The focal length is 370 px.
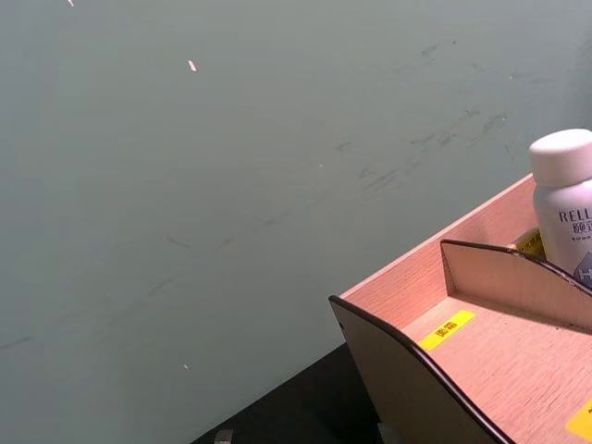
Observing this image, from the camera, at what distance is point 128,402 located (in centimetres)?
38.7

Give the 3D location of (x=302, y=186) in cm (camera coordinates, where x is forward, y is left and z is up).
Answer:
(40.6, -0.5, 3.3)

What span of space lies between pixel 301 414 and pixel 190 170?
0.889 ft

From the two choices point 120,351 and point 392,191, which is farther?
point 392,191

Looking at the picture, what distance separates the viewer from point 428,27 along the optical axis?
42.2 cm

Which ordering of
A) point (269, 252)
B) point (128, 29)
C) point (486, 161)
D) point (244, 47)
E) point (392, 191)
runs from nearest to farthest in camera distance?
1. point (128, 29)
2. point (244, 47)
3. point (269, 252)
4. point (392, 191)
5. point (486, 161)

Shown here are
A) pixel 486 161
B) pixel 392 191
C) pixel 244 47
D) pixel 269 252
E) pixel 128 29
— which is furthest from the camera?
pixel 486 161

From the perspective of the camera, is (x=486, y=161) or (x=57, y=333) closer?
(x=57, y=333)

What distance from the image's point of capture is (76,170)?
0.334 m

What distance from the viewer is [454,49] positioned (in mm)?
437

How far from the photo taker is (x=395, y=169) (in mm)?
440

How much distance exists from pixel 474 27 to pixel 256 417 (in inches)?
20.48

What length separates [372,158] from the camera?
428 millimetres

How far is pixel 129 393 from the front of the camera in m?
0.386

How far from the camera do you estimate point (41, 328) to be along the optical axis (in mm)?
348

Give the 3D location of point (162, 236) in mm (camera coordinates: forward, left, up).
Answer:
(369, 137, -20)

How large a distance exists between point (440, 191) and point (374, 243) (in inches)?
4.40

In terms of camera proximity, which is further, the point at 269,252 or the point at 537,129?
the point at 537,129

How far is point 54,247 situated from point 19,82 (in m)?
0.147

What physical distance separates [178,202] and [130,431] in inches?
10.16

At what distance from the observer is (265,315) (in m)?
0.420

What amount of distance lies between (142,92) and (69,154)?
0.088 m

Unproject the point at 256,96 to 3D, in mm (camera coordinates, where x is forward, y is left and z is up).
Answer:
(374, 42, 123)
